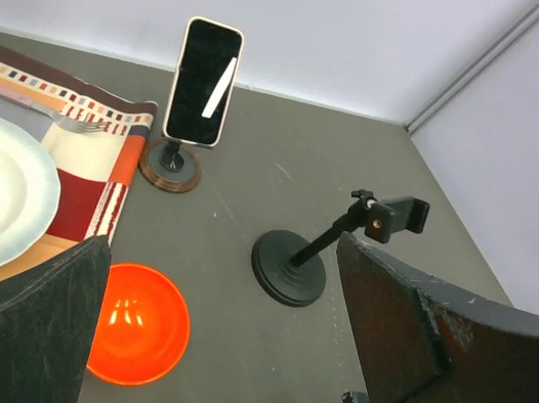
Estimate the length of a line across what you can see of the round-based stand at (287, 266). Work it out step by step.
Actual size ≈ 10.9 cm
Edges: (262, 235), (313, 300)
Apparent size = √((313 − 262)² + (300 − 235)²) = 83 px
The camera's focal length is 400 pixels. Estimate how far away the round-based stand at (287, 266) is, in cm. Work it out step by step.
Distance from the camera = focal length × actual size ÷ apparent size = 400 × 10.9 ÷ 83 = 52.5 cm
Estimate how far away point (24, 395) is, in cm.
8.7
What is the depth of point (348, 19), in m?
0.739
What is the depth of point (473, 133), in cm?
88.8
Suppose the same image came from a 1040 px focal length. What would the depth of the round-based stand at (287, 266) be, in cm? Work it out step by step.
Distance from the camera = focal length × actual size ÷ apparent size = 1040 × 10.9 ÷ 83 = 136.6 cm
